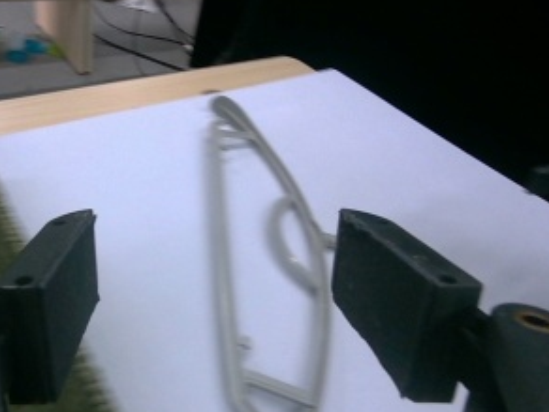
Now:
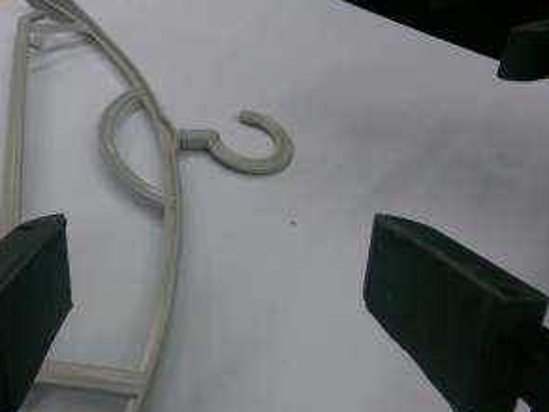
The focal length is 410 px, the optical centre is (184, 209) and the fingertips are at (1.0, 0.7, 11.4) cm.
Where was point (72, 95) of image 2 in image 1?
[246, 188]
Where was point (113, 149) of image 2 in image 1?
[280, 237]
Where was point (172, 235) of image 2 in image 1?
[321, 306]
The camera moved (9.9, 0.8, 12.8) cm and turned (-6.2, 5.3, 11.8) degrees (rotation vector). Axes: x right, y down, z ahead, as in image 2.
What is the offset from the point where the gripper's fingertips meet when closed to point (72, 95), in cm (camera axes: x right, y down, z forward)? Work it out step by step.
Same point in image 1: (246, 188)
Lens distortion: small
Corrected for the turn = (246, 188) rotated by (6.2, -5.3, -11.8) degrees = (198, 135)
Shift in x = 198 - 72 = 126 px
Pixels from centre = 198 - 184 = 14 px
Depth = (focal length * move right - pixels from centre * move ahead) / shift = (410 * 9.9 - 14 * 12.8) / 126 = (4059 - 179.2) / 126 = 3879.8 / 126 = 30.8 cm
Right of the camera = (x - centre x) * depth / focal length = (72 - 184) * 30.8 / 410 = -8.4 cm
Down from the camera = (y - centre y) * depth / focal length = (95 - 209) * 30.8 / 410 = -8.6 cm
From the fingertips = (right, down, depth) - fingertips = (-8.4, -8.6, 30.8) - (1.0, 0.7, 11.4) = (-9.4, -9.3, 19.4) cm
Between the fingers? no
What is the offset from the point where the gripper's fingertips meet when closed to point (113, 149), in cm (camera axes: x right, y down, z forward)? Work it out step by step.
Same point in image 1: (280, 237)
Lens distortion: small
Corrected for the turn = (280, 237) rotated by (6.2, -5.3, -11.8) degrees = (240, 177)
Shift in x = 240 - 113 = 127 px
Pixels from centre = 240 - 184 = 56 px
Depth = (focal length * move right - pixels from centre * move ahead) / shift = (410 * 9.9 - 56 * 12.8) / 127 = (4059 - 716.8) / 127 = 3342.2 / 127 = 26.3 cm
Right of the camera = (x - centre x) * depth / focal length = (113 - 184) * 26.3 / 410 = -4.6 cm
Down from the camera = (y - centre y) * depth / focal length = (149 - 209) * 26.3 / 410 = -3.8 cm
From the fingertips = (right, down, depth) - fingertips = (-4.6, -3.8, 26.3) - (1.0, 0.7, 11.4) = (-5.6, -4.5, 14.9) cm
Between the fingers? no
